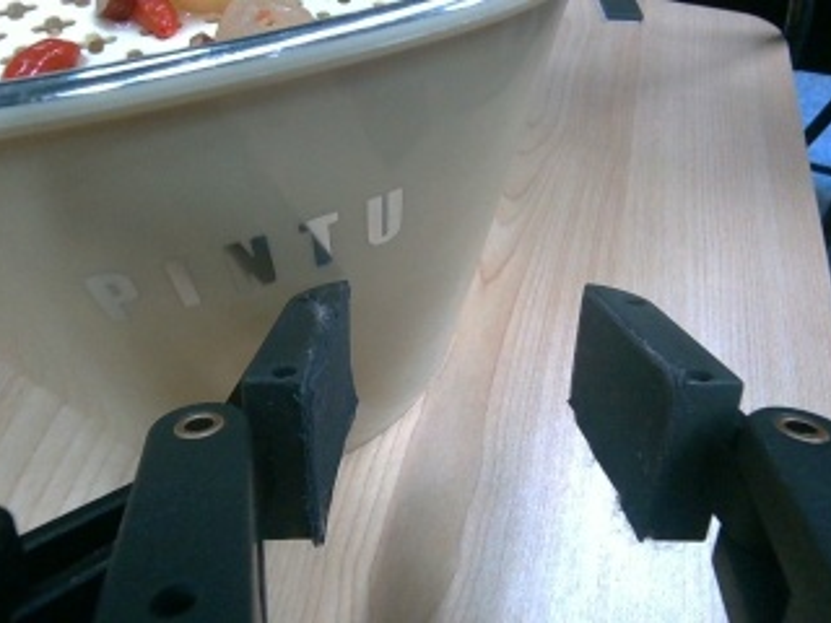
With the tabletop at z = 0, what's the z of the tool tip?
7.0 centimetres
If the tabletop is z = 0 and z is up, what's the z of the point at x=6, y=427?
0.0 centimetres
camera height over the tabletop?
16.7 centimetres
